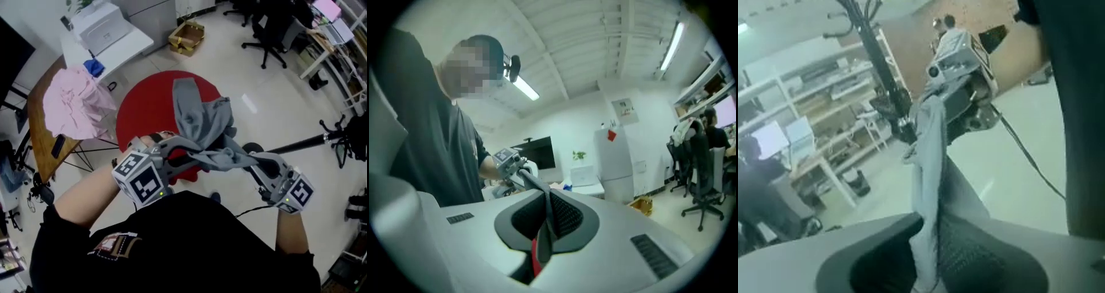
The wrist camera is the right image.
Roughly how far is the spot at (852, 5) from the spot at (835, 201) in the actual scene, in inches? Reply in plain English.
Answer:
The distance of the spot at (852, 5) from the spot at (835, 201) is about 91.6 in.
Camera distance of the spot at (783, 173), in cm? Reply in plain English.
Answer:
From where the picture was taken, the spot at (783, 173) is about 126.1 cm away.
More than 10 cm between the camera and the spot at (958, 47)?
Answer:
Yes.
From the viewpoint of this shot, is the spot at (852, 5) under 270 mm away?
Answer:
No.
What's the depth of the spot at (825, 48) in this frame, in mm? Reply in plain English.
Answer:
The distance from the camera to the spot at (825, 48) is 3204 mm.
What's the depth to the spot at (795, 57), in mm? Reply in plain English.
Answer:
Along the camera's viewing axis, the spot at (795, 57) is 2890 mm out.
